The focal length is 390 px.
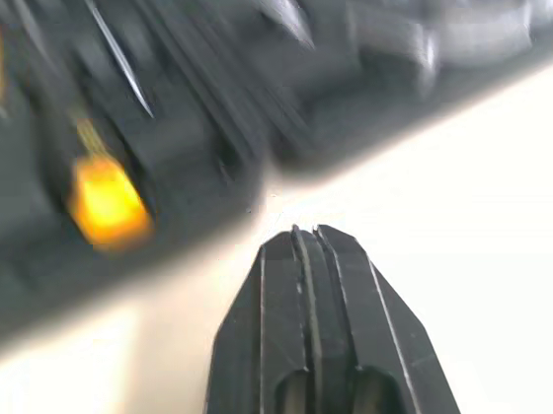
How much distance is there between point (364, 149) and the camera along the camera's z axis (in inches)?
5.39

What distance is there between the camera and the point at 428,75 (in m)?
0.16

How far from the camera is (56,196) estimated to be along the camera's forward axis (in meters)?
0.13

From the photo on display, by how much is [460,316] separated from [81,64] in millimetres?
176

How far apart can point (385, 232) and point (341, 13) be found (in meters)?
0.10

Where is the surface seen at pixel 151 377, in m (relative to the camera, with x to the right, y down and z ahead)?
(-0.038, 0.052, 0.120)

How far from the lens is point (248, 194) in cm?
12.9

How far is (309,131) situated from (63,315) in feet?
0.33

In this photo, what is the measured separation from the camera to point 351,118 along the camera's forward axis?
0.477ft

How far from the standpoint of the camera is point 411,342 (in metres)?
0.06

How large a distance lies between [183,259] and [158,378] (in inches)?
1.49

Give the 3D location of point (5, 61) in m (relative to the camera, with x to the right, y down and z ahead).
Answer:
(-0.114, -0.062, 0.162)

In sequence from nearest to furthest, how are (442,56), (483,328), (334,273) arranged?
(334,273), (483,328), (442,56)

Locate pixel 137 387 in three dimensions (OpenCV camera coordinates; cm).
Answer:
(-4.2, 5.5, 11.8)

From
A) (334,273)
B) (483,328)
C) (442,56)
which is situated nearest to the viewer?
(334,273)

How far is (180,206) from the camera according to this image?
12.9cm

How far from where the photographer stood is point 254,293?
2.68 inches

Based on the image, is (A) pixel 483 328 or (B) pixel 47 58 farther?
(B) pixel 47 58

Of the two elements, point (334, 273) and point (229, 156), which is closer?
point (334, 273)

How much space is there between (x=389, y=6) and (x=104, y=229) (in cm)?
15.7

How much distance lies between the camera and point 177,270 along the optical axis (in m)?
0.13

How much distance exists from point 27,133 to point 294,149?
0.325ft
